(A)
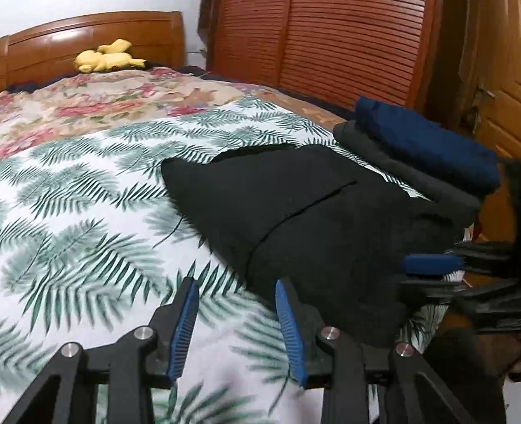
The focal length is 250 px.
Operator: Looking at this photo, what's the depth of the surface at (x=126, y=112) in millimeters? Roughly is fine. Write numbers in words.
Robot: seven hundred four millimetres
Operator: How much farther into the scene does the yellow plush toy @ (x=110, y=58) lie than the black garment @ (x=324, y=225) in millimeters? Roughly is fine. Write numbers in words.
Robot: nine hundred eighty-seven millimetres
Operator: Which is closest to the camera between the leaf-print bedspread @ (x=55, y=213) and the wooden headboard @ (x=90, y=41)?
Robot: the leaf-print bedspread
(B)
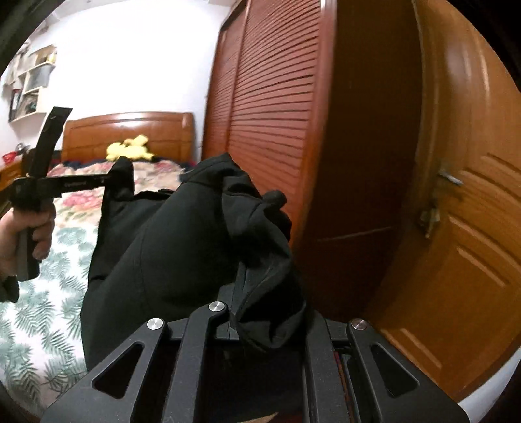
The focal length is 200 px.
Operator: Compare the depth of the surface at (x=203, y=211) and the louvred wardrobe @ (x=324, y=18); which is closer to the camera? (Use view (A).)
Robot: the surface at (x=203, y=211)
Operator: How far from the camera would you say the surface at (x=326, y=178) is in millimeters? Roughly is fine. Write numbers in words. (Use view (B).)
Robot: four hundred sixty-six millimetres
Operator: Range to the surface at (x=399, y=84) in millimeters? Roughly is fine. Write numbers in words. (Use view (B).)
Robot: four hundred forty-seven millimetres
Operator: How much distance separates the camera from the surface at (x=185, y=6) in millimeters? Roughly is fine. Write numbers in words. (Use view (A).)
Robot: one thousand five hundred seven millimetres
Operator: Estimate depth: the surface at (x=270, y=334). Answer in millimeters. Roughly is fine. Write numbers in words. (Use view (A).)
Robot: one hundred eighty-eight millimetres
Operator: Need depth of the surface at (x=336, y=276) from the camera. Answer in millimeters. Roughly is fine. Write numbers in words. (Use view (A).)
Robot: one hundred eighty-seven millimetres
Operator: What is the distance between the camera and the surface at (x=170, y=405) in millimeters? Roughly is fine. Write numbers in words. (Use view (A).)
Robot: one hundred twenty-seven millimetres
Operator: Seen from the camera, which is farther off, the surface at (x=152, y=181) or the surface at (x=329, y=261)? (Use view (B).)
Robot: the surface at (x=152, y=181)
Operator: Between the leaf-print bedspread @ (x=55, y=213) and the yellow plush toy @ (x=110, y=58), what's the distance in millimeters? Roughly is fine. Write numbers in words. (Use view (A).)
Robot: one thousand five hundred twenty-two millimetres
